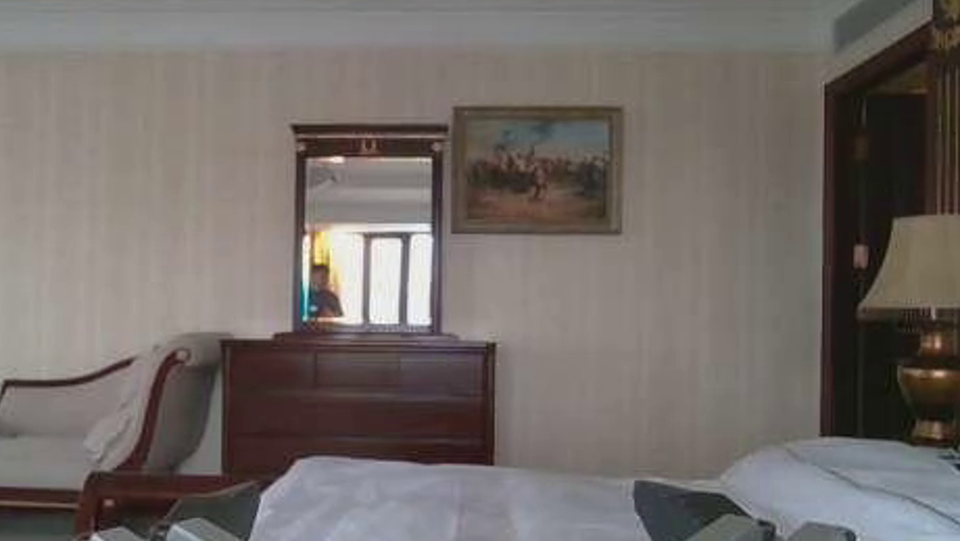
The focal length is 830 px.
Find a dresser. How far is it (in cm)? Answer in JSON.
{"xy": [305, 393], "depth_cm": 348.7}
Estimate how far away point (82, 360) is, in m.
3.986
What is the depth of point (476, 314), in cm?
392.0
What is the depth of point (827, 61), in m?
3.810
